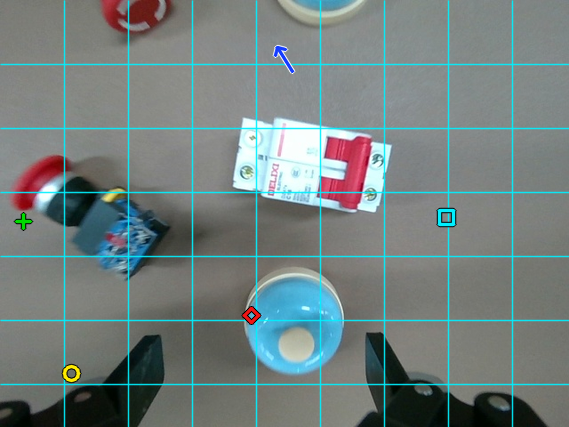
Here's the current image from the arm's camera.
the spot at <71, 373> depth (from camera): 23.3cm.
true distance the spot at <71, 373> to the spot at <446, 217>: 27.3cm.
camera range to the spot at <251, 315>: 19.9cm.
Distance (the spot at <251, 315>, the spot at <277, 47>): 16.0cm.
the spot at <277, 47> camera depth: 20.6cm.
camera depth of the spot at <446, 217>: 22.2cm.
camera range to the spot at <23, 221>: 21.7cm.
